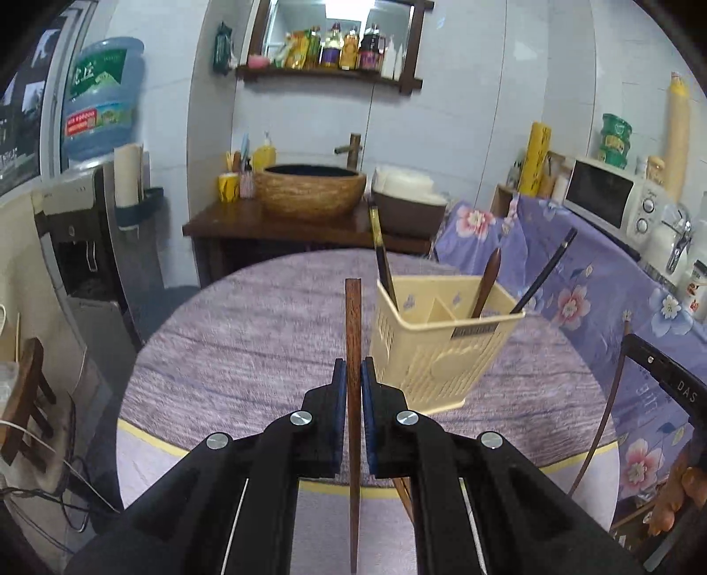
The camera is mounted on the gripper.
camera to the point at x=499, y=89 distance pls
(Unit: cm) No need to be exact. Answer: About 88 centimeters from the camera.
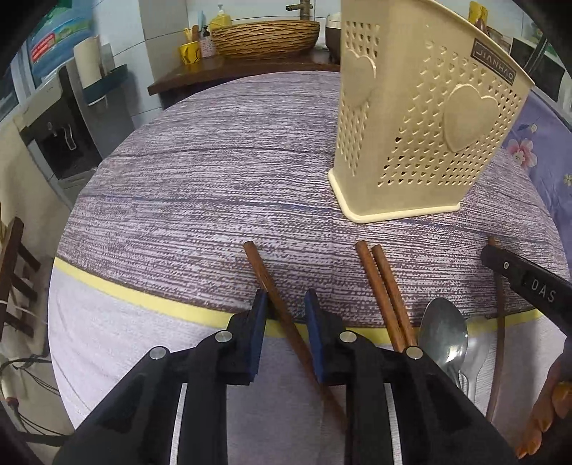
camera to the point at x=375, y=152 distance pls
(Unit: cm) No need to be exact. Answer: About 11 centimeters from the camera.
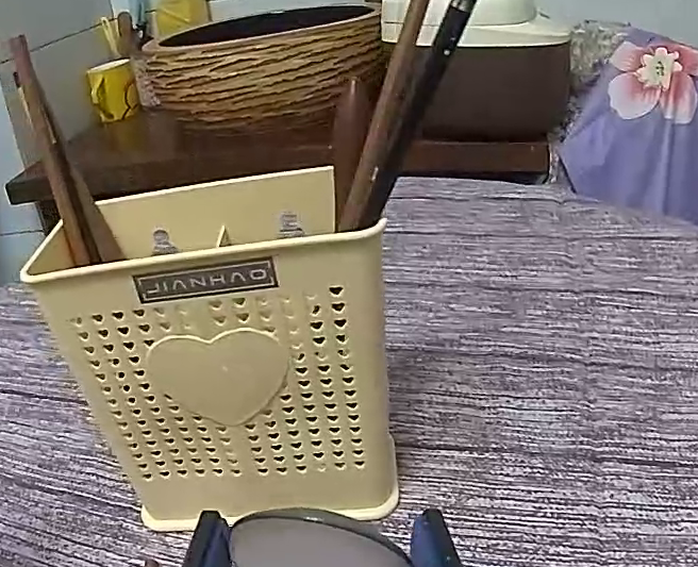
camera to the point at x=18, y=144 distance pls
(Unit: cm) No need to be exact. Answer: About 97 centimeters from the camera.
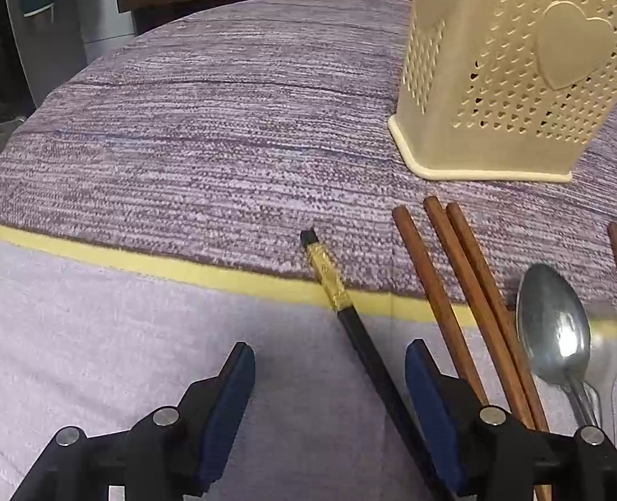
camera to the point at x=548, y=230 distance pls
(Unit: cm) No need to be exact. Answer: About 17 centimeters from the camera.
